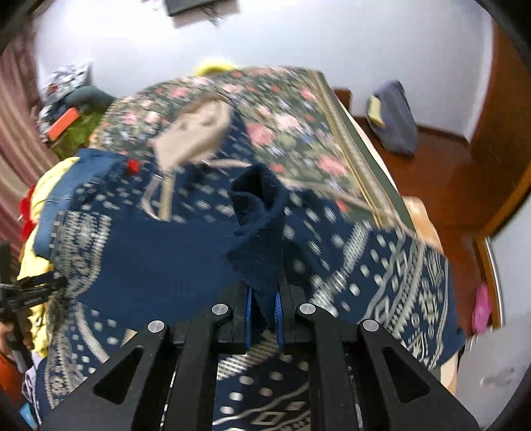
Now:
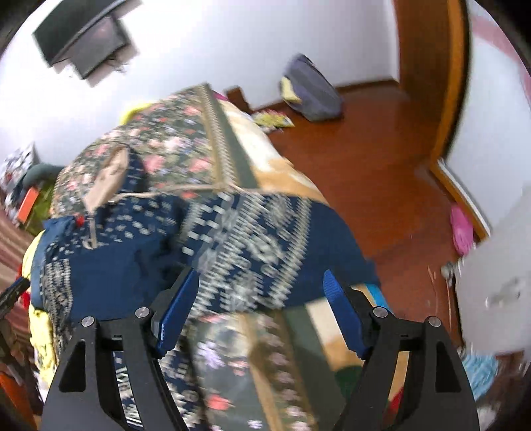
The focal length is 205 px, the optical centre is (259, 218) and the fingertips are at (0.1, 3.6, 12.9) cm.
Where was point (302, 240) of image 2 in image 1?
[446, 303]
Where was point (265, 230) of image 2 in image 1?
[430, 288]
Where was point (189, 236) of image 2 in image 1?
[360, 270]
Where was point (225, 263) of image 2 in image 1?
[401, 318]
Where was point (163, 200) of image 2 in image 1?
[320, 202]
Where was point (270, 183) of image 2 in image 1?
[420, 230]
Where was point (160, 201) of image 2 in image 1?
[307, 200]
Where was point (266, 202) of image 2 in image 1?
[429, 256]
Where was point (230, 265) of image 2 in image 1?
[405, 321]
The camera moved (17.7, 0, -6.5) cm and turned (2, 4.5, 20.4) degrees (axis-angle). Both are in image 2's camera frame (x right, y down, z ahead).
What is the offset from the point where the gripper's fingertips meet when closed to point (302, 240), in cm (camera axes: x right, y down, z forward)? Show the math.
Same point in image 1: (446, 303)
Lens distortion: too large to triangulate
Depth ≈ 22.5 cm
Right of the camera = (x - centre x) × depth / focal length = (302 - 259) × 22.5 / 205 = 4.7 cm
Down from the camera = (y - centre y) × depth / focal length = (240 - 218) × 22.5 / 205 = 2.4 cm
Offset = (right, down, depth) - fingertips = (4.7, 2.4, 22.5) - (0.1, 3.6, 12.9) = (4.6, -1.2, 9.6) cm
Would the fingertips close on that exact spot? no
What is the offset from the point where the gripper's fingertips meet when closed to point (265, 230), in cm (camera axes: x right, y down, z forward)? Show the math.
Same point in image 1: (430, 288)
Lens distortion: too large to triangulate
Depth ≈ 23.1 cm
Right of the camera = (x - centre x) × depth / focal length = (265 - 259) × 23.1 / 205 = 0.7 cm
Down from the camera = (y - centre y) × depth / focal length = (230 - 218) × 23.1 / 205 = 1.4 cm
Offset = (right, down, depth) - fingertips = (0.7, 1.4, 23.1) - (0.1, 3.6, 12.9) = (0.6, -2.2, 10.2) cm
Would the fingertips close on that exact spot? no
